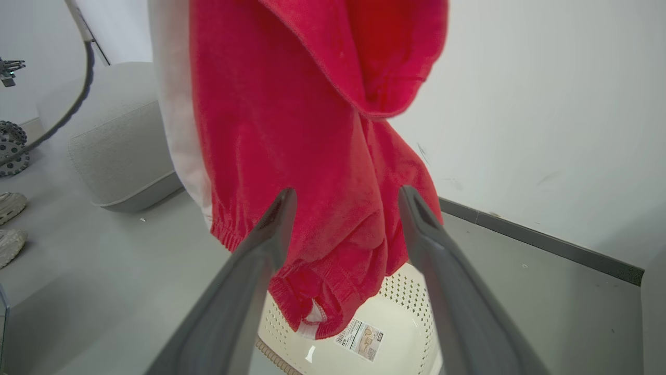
The surface at 530,15 closer than the surface at 76,281? Write 1 for yes and 0 for no.
1
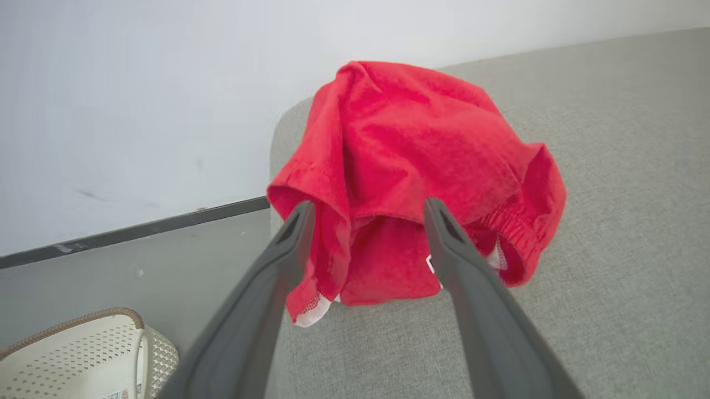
The surface at 629,137 closer than the surface at 629,244? Write 1 for yes and 0 for no.
0
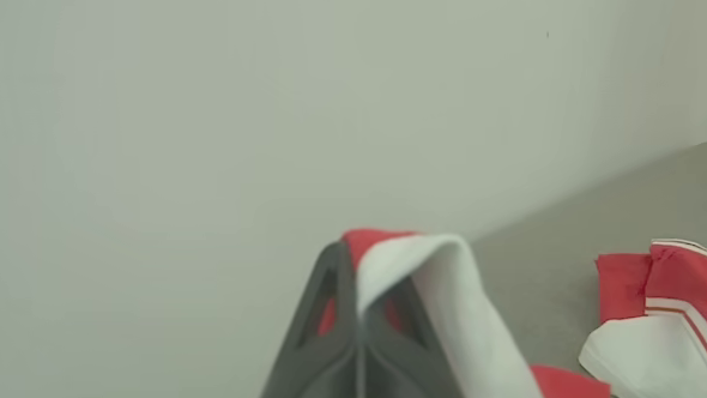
The surface at 216,161 closer than the surface at 609,194? Write 1 for yes and 0 for no.
1
